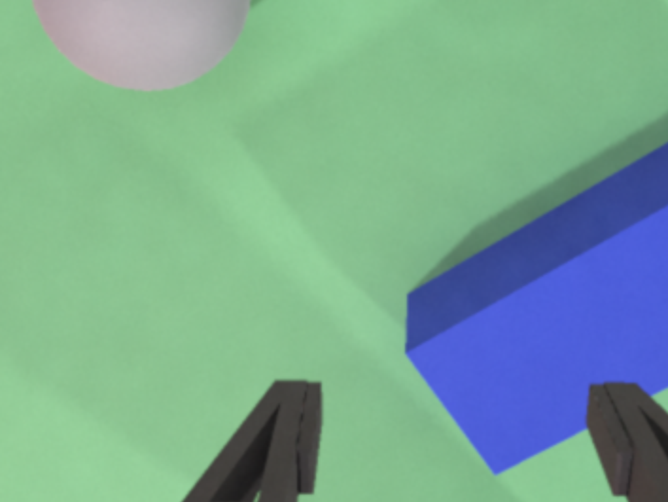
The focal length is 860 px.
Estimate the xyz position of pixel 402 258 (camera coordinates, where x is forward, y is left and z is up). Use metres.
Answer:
(0.214, -0.017, -0.002)

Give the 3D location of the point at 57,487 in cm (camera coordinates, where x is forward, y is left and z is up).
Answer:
(25.1, 7.8, -6.7)

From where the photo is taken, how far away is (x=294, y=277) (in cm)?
21.9

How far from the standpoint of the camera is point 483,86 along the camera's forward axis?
195 millimetres

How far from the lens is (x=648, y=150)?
0.20m

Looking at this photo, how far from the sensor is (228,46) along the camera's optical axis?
0.563 ft

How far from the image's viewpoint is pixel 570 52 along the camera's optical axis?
0.19m

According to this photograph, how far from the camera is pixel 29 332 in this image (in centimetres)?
23.2

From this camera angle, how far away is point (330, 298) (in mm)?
220

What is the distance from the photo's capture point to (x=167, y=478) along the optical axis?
24.7 cm
